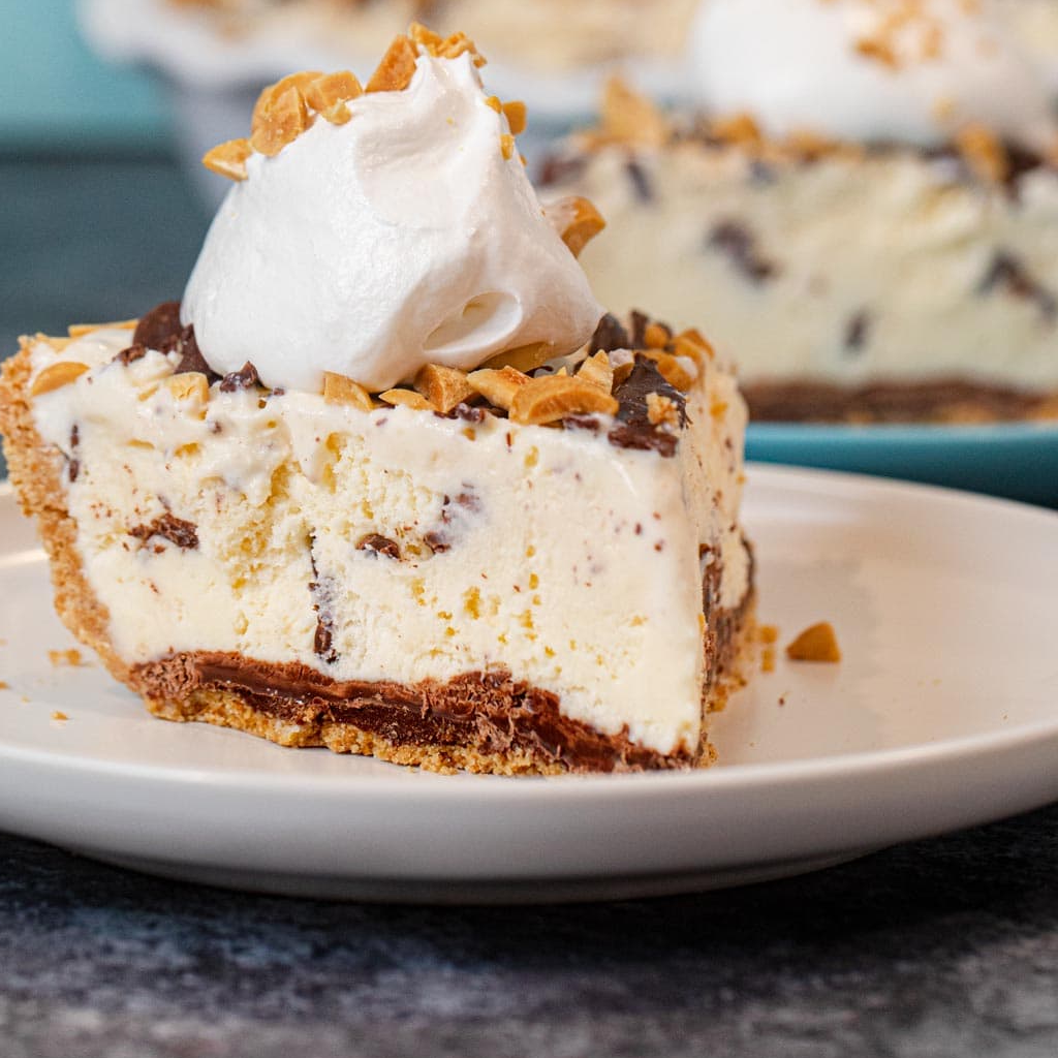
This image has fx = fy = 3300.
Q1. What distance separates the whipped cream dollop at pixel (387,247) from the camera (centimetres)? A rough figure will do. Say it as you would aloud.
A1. forty-four centimetres

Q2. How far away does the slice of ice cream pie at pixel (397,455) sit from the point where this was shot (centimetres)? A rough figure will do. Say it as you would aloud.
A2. forty-four centimetres

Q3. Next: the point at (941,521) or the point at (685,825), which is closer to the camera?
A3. the point at (685,825)

